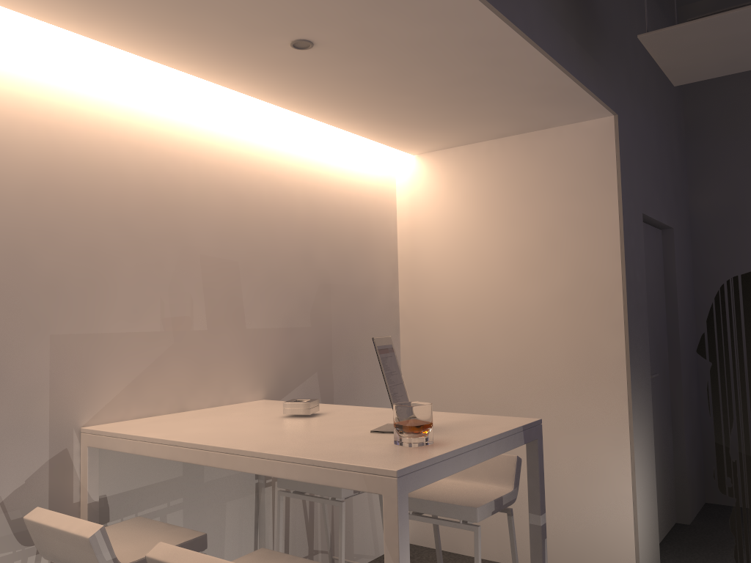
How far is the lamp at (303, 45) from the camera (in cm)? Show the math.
Edge pixels: (290, 44), (313, 44)
Physical size ≈ 9.5 cm
Size in pixels = 313 - 290 = 23 px
Focal length ≈ 650 px
Distance = focal length · physical size / size in pixels = 650 · 9.5 / 23 = 268.5 cm
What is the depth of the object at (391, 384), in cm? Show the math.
Edge pixels: (390, 336), (389, 433)
Physical size ≈ 34.7 cm
Size in pixels = √((390 - 389)² + (433 - 336)²) = 97 px
Distance = focal length · physical size / size in pixels = 650 · 34.7 / 97 = 232.5 cm
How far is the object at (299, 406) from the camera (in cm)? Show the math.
Edge pixels: (283, 407), (319, 407)
Physical size ≈ 15.4 cm
Size in pixels = 319 - 283 = 36 px
Distance = focal length · physical size / size in pixels = 650 · 15.4 / 36 = 278.1 cm
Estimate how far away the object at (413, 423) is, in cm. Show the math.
Edge pixels: (413, 401), (413, 446)
Physical size ≈ 14.3 cm
Size in pixels = 446 - 401 = 45 px
Distance = focal length · physical size / size in pixels = 650 · 14.3 / 45 = 206.6 cm
